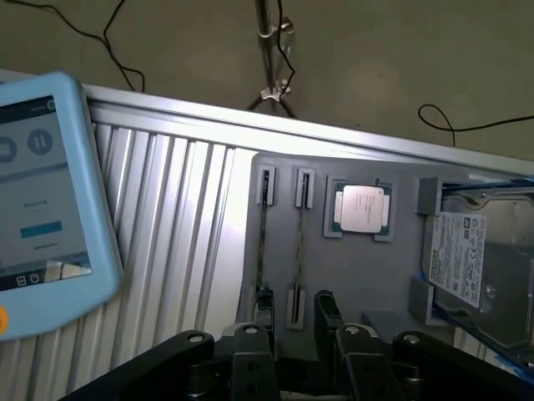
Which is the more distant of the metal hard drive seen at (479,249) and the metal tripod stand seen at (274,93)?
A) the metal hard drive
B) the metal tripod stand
B

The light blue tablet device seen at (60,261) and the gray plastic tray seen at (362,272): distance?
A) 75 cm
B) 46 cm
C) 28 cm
C

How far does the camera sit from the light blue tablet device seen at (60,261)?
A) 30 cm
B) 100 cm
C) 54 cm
A

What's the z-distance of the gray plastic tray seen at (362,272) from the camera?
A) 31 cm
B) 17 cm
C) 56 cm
A

